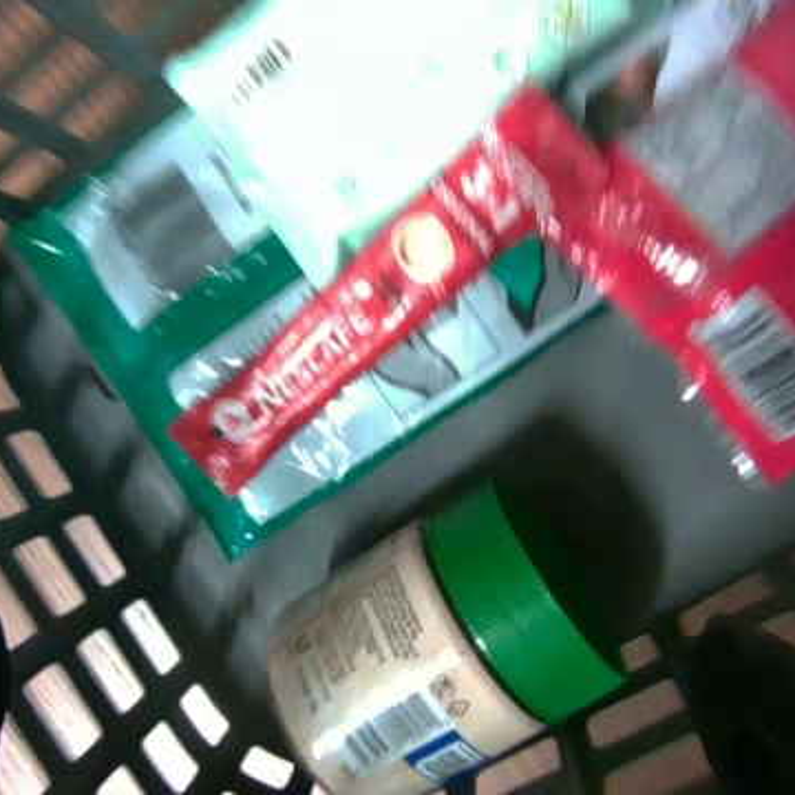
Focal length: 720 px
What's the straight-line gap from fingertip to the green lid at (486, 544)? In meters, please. 0.097
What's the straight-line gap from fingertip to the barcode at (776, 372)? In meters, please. 0.162
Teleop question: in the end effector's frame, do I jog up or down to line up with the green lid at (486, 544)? down
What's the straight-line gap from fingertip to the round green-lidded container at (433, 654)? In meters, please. 0.094
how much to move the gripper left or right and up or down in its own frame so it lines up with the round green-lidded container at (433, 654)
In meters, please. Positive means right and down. [0.024, 0.066]
